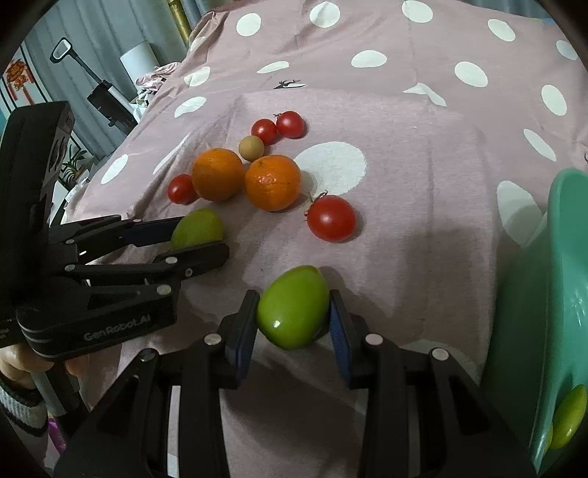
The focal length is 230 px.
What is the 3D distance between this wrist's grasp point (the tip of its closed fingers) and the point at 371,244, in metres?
0.057

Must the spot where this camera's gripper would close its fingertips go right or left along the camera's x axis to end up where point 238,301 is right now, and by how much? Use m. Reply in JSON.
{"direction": "left", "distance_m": 0.038}

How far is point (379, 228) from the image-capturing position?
0.457ft

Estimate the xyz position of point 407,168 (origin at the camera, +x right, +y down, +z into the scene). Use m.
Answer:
(0.088, -0.056, 0.156)

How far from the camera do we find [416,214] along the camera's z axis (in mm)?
131

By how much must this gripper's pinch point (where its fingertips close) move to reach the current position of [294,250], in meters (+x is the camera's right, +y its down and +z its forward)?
(-0.002, -0.030, 0.020)

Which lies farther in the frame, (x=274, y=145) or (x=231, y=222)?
(x=274, y=145)

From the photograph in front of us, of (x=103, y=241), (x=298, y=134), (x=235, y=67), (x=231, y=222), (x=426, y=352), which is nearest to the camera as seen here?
(x=426, y=352)

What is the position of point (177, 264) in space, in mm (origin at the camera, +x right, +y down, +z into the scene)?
(-63, 13, 109)

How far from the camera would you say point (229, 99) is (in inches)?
12.22

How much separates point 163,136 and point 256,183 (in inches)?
10.78

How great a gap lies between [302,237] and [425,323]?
9.5cm

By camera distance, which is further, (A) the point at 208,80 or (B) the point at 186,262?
(A) the point at 208,80

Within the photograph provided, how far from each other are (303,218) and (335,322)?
8.5 centimetres

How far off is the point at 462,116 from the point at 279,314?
0.769 ft

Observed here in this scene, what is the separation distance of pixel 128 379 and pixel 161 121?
1.487ft

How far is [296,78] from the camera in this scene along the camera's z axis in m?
0.307

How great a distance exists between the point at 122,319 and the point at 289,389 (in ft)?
0.285

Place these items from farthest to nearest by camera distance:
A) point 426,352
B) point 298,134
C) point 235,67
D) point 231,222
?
1. point 235,67
2. point 298,134
3. point 231,222
4. point 426,352

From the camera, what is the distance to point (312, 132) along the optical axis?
0.704 feet

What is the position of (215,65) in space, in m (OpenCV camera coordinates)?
(-0.196, -0.430, 0.405)

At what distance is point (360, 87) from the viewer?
0.248 m

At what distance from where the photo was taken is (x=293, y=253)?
148mm

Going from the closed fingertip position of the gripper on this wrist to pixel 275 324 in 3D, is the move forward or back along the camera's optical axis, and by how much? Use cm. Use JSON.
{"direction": "back", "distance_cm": 3.7}

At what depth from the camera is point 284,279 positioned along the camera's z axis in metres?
0.106

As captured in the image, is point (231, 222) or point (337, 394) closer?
point (337, 394)

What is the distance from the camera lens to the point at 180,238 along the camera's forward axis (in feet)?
0.457
